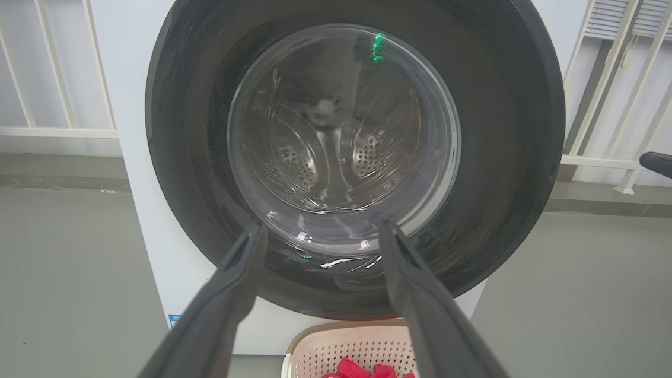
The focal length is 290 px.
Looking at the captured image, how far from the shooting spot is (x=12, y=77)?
890 mm

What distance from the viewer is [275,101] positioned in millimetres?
383

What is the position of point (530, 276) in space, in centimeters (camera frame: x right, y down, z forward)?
(58.4, 26.2, 89.0)

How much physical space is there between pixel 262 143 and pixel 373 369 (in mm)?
469

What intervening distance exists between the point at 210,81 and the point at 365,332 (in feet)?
1.572

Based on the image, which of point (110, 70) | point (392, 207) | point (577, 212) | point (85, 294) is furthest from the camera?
point (577, 212)

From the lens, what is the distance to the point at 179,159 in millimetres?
354

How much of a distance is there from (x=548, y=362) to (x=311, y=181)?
65.2cm

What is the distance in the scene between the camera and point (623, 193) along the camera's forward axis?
139.4 cm

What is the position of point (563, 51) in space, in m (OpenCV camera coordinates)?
(0.287, -0.174, 0.363)

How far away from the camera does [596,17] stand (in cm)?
110.8

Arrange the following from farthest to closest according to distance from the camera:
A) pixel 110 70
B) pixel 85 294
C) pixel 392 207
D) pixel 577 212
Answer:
pixel 577 212 > pixel 85 294 > pixel 392 207 > pixel 110 70

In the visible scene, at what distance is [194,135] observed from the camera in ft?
1.153

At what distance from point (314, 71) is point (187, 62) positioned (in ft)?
0.483

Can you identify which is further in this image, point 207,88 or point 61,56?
point 61,56

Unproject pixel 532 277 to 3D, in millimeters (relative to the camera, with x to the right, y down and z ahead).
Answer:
(585, 263, 881)

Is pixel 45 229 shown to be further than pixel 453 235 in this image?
Yes

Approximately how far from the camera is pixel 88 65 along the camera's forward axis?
36.27 inches

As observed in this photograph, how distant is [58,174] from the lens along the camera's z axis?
39.55 inches

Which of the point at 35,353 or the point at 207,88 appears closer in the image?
the point at 207,88

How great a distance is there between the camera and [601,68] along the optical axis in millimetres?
1234

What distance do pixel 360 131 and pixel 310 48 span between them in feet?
0.426

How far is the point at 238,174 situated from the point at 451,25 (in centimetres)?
31.9
